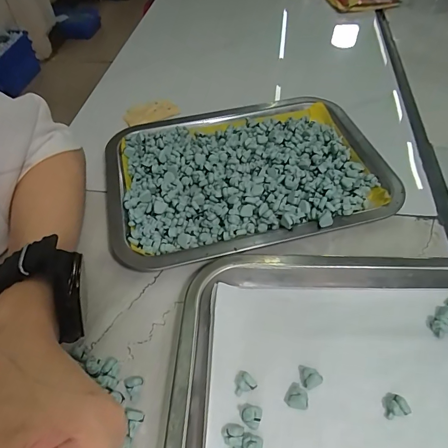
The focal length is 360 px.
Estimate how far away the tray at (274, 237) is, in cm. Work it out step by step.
Edge pixels: (107, 239), (399, 177)
Physical size ≈ 29.9 cm
Size in pixels = √((399 − 107)² + (239 − 177)²) = 299 px
Distance from the camera = focal length × physical size ÷ size in pixels = 360 × 29.9 ÷ 299 = 36.0 cm
